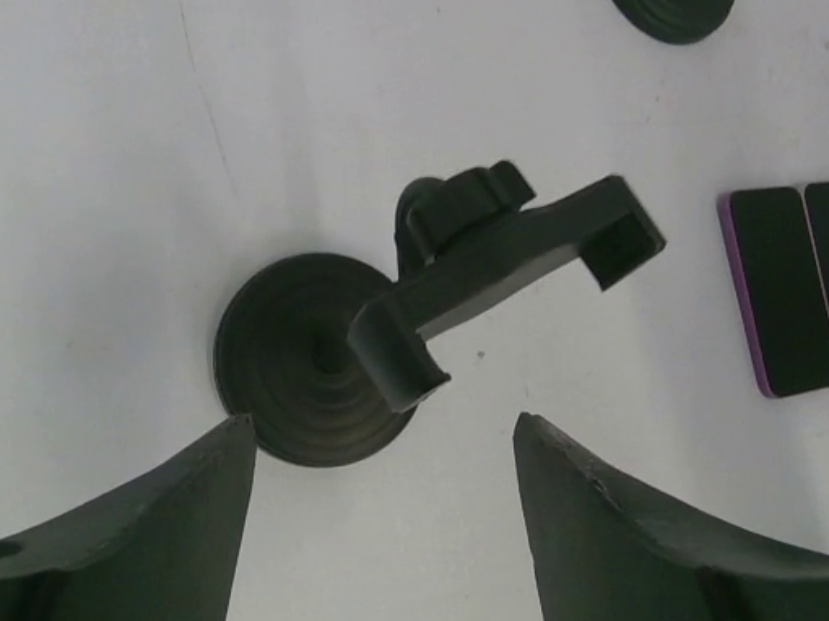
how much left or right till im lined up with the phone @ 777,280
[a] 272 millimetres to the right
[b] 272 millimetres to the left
[a] 272 millimetres to the right
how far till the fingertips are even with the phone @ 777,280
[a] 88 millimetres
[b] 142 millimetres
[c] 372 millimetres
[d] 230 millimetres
[d] 230 millimetres
